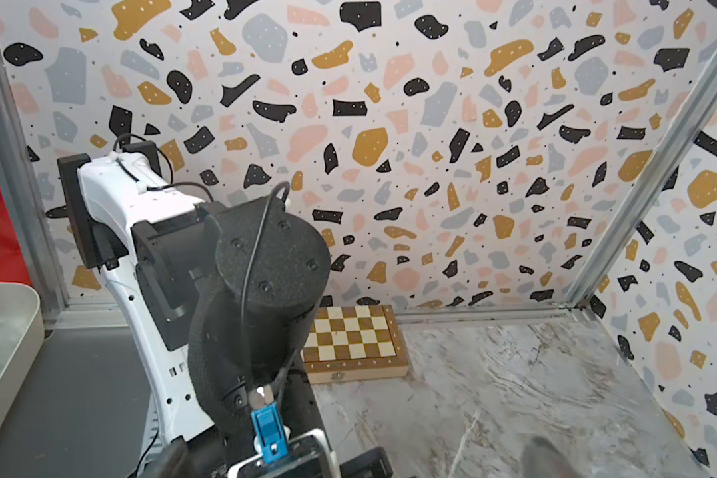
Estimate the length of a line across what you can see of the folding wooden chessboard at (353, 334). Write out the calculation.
Real size ~ 12.0 cm
Endpoints: (351, 306), (357, 379)
Size in the image = sqrt((357 - 351)**2 + (379 - 306)**2) = 73 px
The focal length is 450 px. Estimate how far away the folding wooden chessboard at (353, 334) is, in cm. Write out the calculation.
Distance from the camera = focal length * real size / size in the image = 450 * 12.0 / 73 = 74.0 cm
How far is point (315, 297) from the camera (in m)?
0.227
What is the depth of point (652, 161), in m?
0.807
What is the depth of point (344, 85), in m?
0.637
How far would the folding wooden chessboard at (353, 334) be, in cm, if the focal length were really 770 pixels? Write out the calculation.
Distance from the camera = focal length * real size / size in the image = 770 * 12.0 / 73 = 126.6 cm
